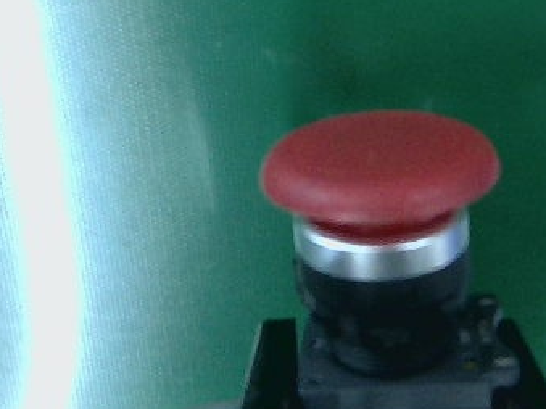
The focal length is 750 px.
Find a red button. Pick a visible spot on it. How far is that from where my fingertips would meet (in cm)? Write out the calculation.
Where the fingertips would meet: at (386, 364), depth ~ 16.0 cm
Red button: at (369, 174), depth ~ 12.8 cm
Ahead = object depth - fingertip depth = 12.8 - 16.0 = -3.2 cm
Right of the fingertips ~ -0.5 cm
Down from the fingertips ~ -4.4 cm
Straight-line distance = sqrt(ahead**2 + right**2 + down**2) = sqrt((-3.2)**2 + (-0.5)**2 + (-4.4)**2) = 5.5 cm
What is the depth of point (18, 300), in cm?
17.2
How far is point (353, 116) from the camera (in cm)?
14.6
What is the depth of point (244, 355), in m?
0.175
